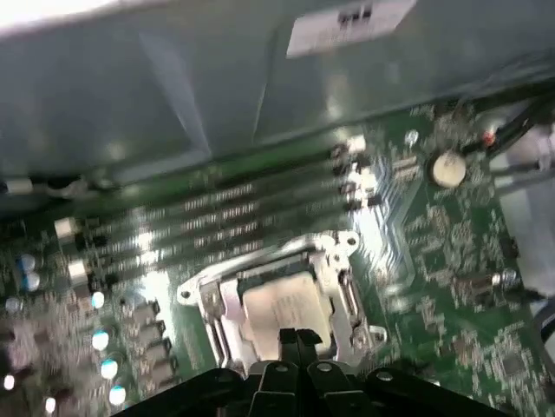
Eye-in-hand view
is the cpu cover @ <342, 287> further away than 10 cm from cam yes
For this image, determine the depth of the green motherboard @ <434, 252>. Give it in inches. Depth: 7.8 in.
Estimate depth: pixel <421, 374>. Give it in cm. Around 19.3 cm.
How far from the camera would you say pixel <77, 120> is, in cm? About 9.5 cm.
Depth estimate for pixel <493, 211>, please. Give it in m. It's about 0.204 m away.
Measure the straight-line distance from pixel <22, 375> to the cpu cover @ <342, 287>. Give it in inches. roughly 6.6 in
